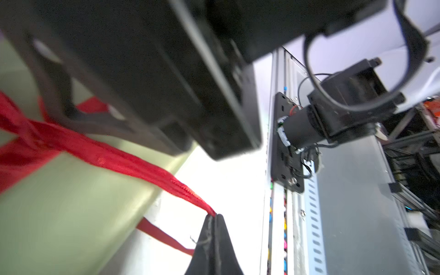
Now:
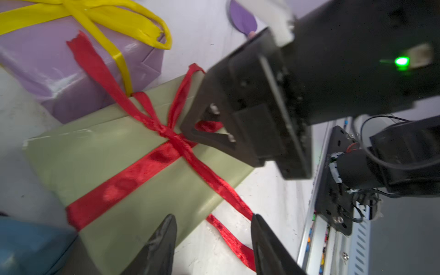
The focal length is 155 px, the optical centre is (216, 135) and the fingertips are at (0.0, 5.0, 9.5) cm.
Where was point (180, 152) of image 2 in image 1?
[57, 144]
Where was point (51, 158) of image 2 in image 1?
out of view
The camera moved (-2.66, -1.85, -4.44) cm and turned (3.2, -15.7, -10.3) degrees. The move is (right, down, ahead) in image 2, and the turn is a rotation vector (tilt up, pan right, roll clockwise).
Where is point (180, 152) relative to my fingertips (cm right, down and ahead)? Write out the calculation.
In image 1: (57, 144)
Lens distortion: small
Without the rotation = (57, 144) rotated by (-3.2, 15.7, 10.3) degrees = (126, 130)
Disparity in x = 126 - 180 = -54 px
Pixels from centre = 126 - 216 = -90 px
Depth = (focal length × move right - pixels from centre × move ahead) / disparity = (155 × (-2.66) - (-90) × (-4.44)) / (-54) = (-412.3 - 399.6) / (-54) = -811.9 / (-54) = 15.0 cm
Right of the camera = (x - centre x) × depth / focal length = (180 - 216) × 15.0 / 155 = -3.5 cm
Down from the camera = (y - centre y) × depth / focal length = (152 - 135) × 15.0 / 155 = 1.6 cm
Offset = (right, down, depth) - fingertips = (-3.5, 1.6, 15.0) - (0.0, 5.0, 9.5) = (-3.5, -3.4, 5.5) cm
If I closed now, would that point be between the fingertips? no
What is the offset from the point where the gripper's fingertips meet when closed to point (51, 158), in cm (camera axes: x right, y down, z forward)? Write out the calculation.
In image 1: out of view, so can't triangulate
Estimated depth ≈ 11.4 cm
Right of the camera = (x - centre x) × depth / focal length = (51 - 216) × 11.4 / 155 = -12.1 cm
Down from the camera = (y - centre y) × depth / focal length = (158 - 135) × 11.4 / 155 = 1.7 cm
Offset = (right, down, depth) - fingertips = (-12.1, 1.7, 11.4) - (0.0, 5.0, 9.5) = (-12.1, -3.3, 1.9) cm
If I closed now, would that point be between the fingertips? no
